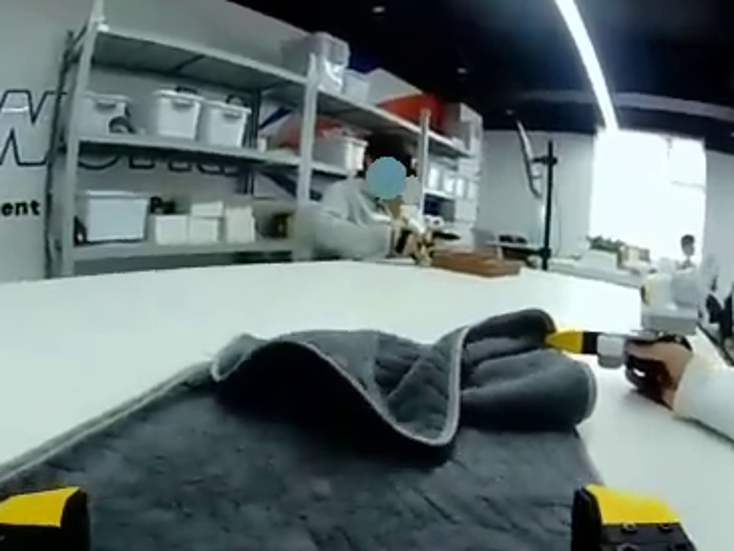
Relative to the camera, the point at (322,306) sits at a depth of 0.72 metres.
The point at (53,433) and the point at (630,264) sit about 4.34 metres from each other.
From the look of it, the point at (49,184) is 1.91 metres from the camera.
The additional distance from the camera to the point at (592,31), beyond the point at (53,433), is 3.07 metres.
The point at (630,264) sits 3.56 metres from the camera.
The point at (57,202) appears at a camera distance of 1.95 metres.
